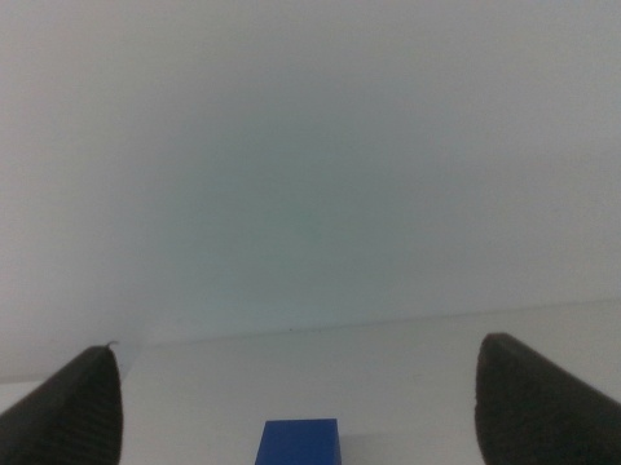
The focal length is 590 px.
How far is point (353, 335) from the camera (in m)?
0.636
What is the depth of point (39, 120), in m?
0.594
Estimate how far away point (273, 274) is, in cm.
64.1
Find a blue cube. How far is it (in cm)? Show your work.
Location: (300, 441)
Opposite edges: (261, 441), (338, 441)
Size in pixels = 338 - 261 = 77 px
Real size ≈ 5.1 cm
Distance = focal length × real size / size in pixels = 590 × 5.1 / 77 = 39.1 cm
